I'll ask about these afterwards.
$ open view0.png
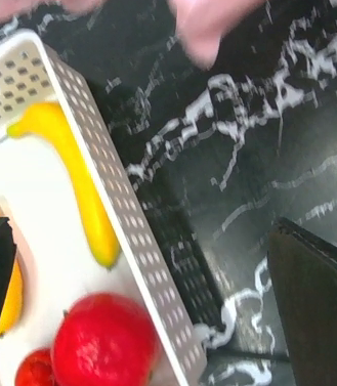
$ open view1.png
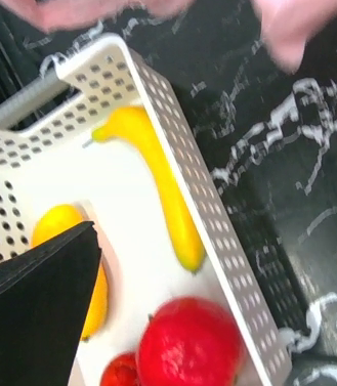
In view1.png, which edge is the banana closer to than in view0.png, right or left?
right
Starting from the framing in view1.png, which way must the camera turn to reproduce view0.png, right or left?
right
